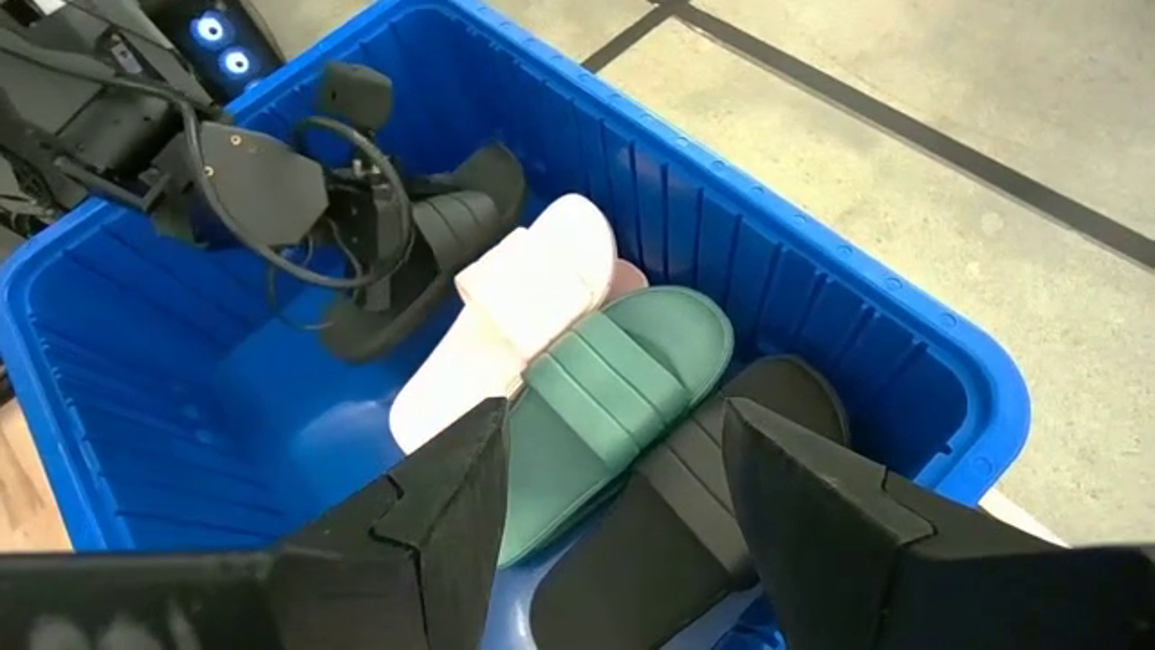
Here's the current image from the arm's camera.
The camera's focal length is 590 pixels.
Tearing strips off a print of this image starting at its bottom, which of the black slide at (627, 589) or the wide strap at (610, 390) is torn away first? the black slide
If the camera panned right, would the bin at (210, 430)'s distance from the centre of the view grow? yes
